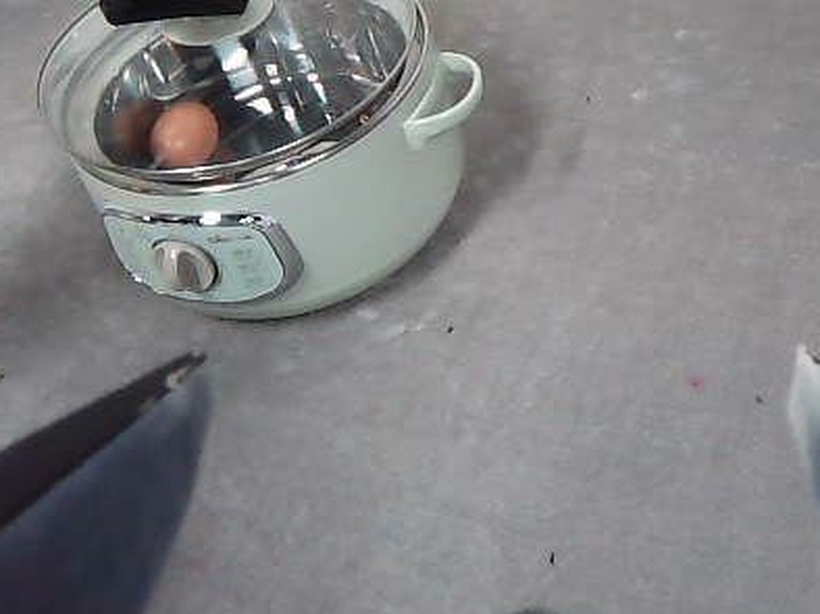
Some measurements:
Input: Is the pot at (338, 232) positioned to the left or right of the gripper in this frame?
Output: left
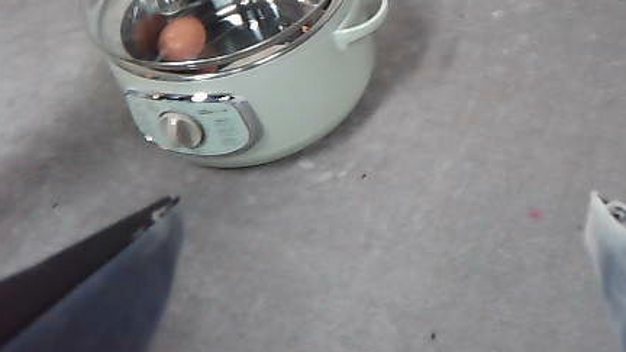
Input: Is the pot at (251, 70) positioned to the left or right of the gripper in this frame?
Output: left
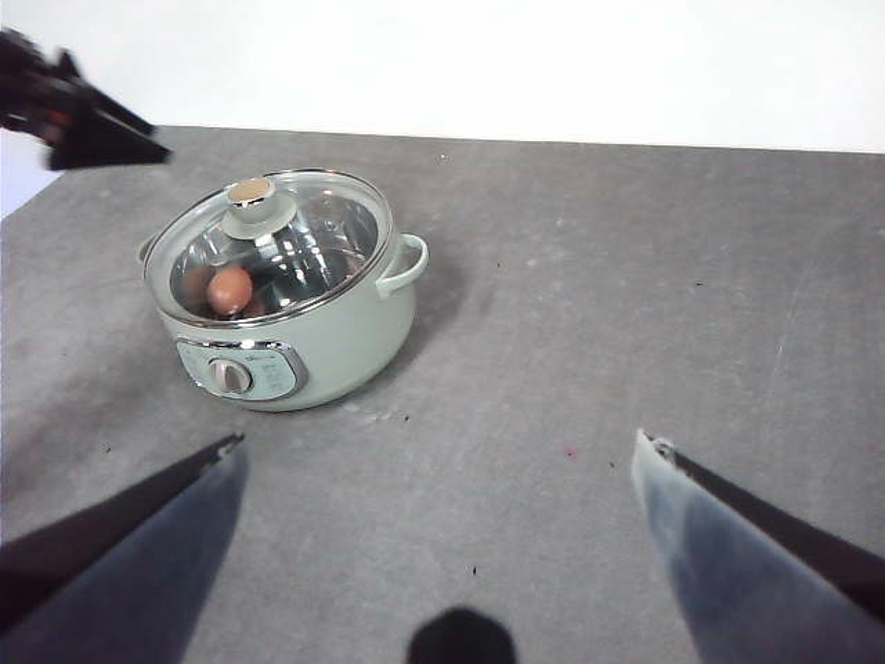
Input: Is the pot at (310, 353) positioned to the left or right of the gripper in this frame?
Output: left
